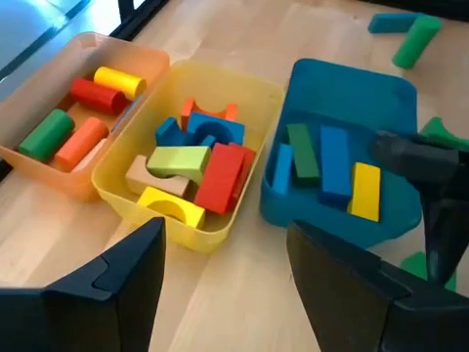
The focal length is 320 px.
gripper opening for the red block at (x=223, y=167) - 3 cm
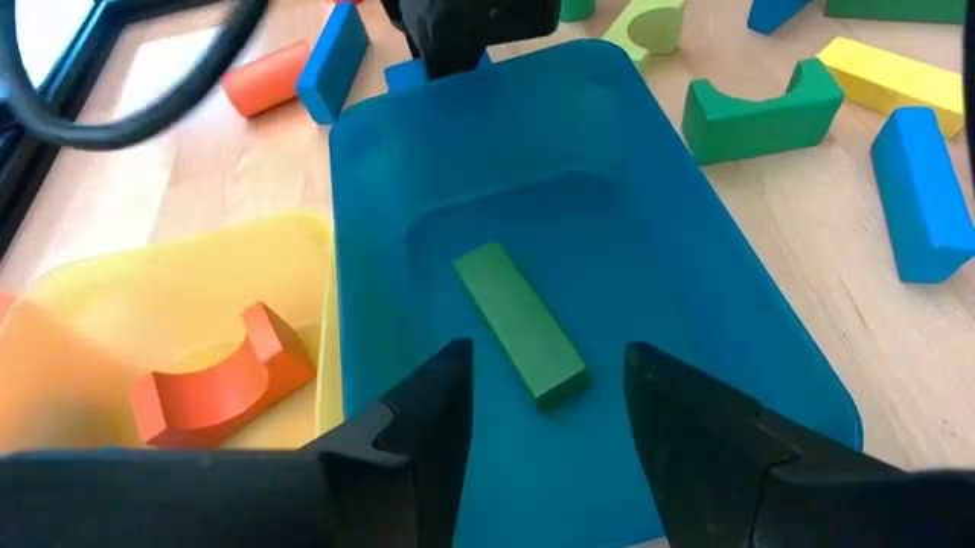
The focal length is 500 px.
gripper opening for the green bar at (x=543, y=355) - 2 cm
